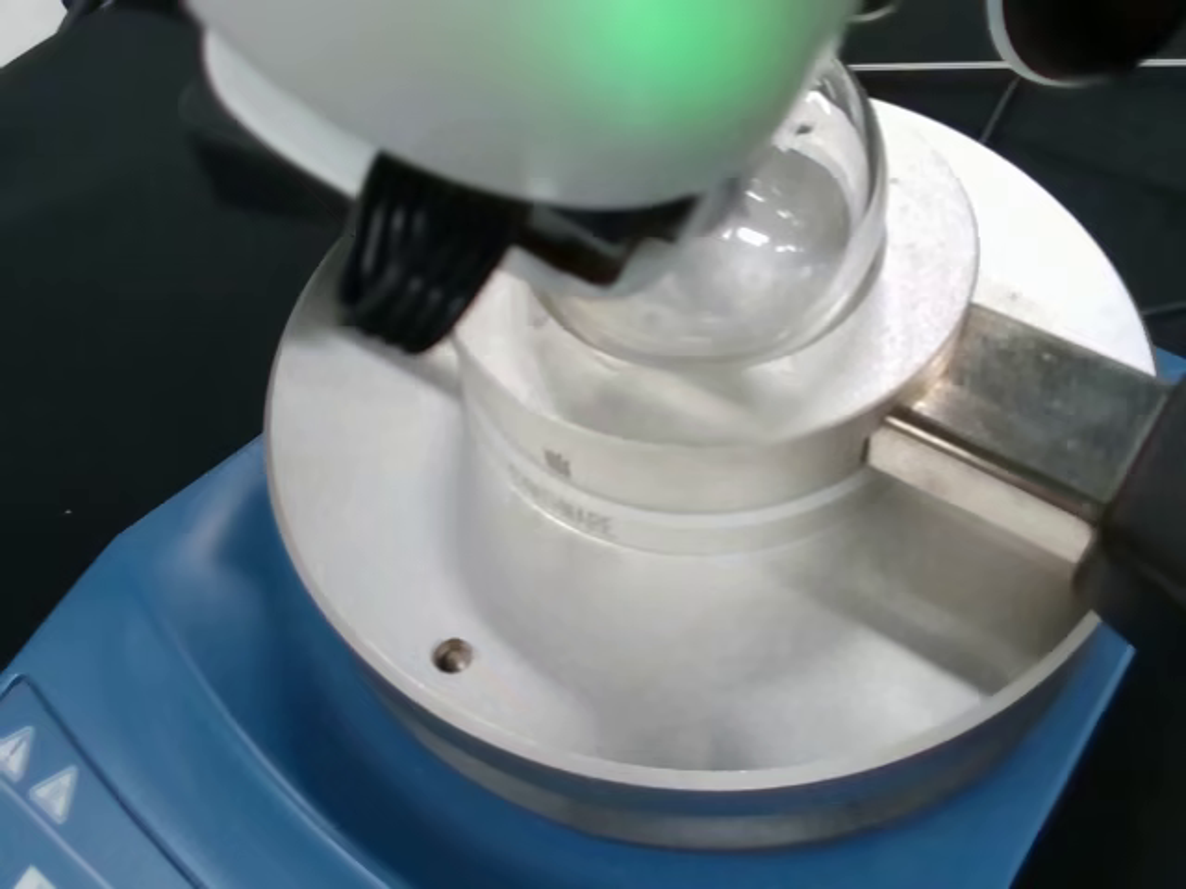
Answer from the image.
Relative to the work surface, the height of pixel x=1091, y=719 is 5.4 centimeters.
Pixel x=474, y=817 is 6.0 centimeters above the work surface.
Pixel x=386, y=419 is 9.3 centimeters above the work surface.
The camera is 23.6 centimeters above the work surface.
